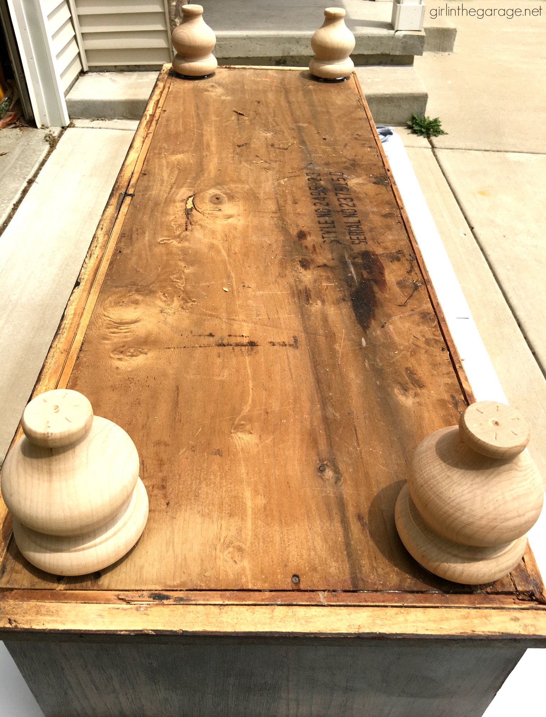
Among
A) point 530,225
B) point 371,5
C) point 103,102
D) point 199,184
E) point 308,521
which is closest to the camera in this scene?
point 308,521

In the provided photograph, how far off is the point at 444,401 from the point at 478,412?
367 millimetres

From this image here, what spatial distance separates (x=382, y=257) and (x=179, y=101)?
1234 mm

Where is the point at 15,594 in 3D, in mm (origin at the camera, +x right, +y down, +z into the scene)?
(-378, 347, 880)

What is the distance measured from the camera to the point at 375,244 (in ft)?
5.34

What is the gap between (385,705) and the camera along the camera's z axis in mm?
1112

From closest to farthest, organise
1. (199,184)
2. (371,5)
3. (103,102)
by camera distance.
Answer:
(199,184) < (103,102) < (371,5)

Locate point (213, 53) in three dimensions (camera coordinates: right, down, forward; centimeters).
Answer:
(-39, -198, 389)

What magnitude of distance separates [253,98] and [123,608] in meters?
2.07

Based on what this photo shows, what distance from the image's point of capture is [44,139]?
3514 millimetres

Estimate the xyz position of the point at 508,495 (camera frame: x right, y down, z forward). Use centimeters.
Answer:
(32, 19, 82)

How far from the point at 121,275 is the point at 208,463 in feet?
2.02

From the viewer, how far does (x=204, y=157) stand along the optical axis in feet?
6.48

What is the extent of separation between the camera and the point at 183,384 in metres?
1.22

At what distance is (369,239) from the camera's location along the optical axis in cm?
165

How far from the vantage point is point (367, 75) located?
392 centimetres

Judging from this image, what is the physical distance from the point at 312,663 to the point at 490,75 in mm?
4817

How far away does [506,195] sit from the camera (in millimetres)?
3236

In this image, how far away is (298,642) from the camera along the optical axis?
86cm

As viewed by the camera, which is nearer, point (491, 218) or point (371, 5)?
point (491, 218)

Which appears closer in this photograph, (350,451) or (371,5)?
(350,451)

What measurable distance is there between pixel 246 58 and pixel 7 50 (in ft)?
4.86

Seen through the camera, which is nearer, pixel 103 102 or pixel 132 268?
pixel 132 268
